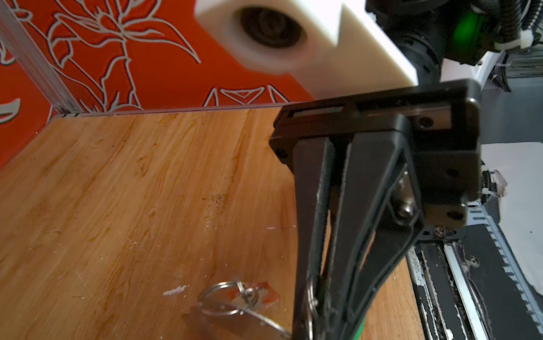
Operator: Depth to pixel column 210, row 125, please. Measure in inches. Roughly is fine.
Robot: about 24 in
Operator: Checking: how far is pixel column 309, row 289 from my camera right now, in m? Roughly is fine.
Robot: about 0.10 m
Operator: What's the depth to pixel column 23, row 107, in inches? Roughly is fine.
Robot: about 27 in
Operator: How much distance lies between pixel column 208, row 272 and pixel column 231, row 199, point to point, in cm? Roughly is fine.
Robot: about 11 cm
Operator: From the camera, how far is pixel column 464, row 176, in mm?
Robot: about 111 mm
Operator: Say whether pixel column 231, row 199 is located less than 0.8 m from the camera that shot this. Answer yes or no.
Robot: yes
